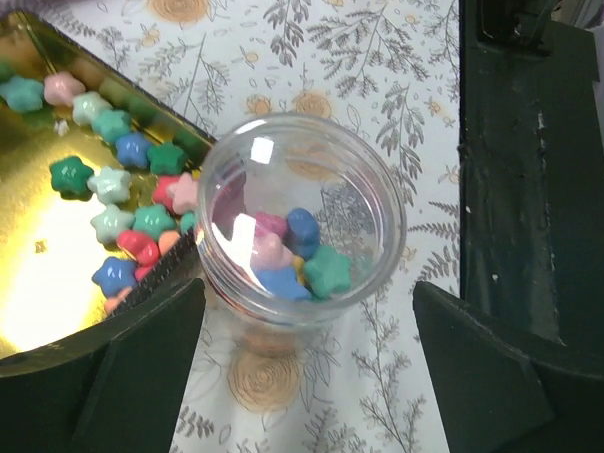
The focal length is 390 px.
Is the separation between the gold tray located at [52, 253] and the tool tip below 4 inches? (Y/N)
N
